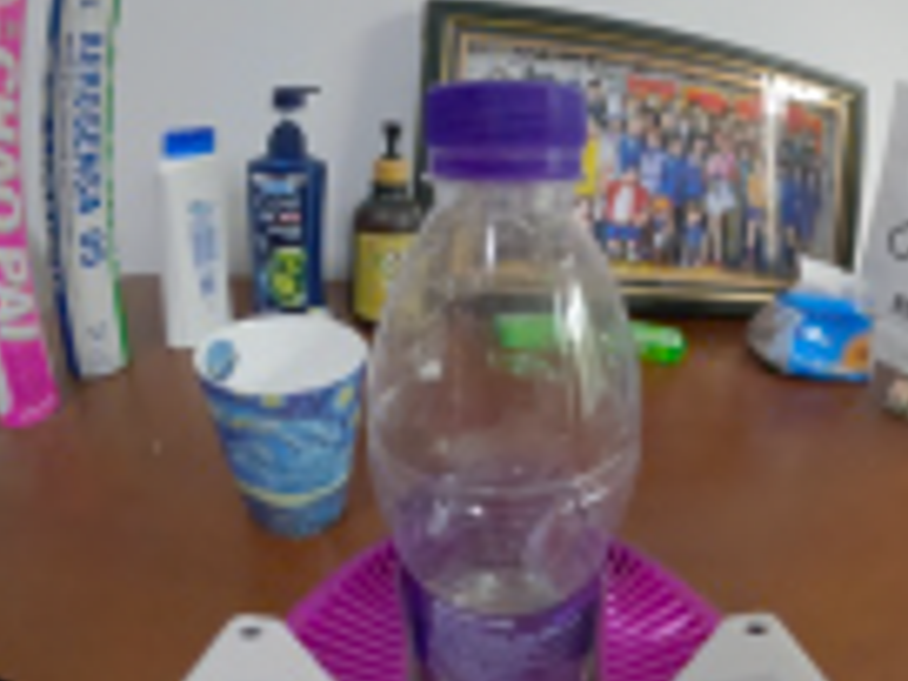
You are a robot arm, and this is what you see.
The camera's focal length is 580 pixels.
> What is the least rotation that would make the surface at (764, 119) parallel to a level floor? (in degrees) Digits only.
81
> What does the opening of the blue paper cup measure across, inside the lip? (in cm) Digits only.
8.9
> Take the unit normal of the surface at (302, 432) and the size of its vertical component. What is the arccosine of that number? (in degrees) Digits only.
79
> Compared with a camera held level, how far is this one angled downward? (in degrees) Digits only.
25
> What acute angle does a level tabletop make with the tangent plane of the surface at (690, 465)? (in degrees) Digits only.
0
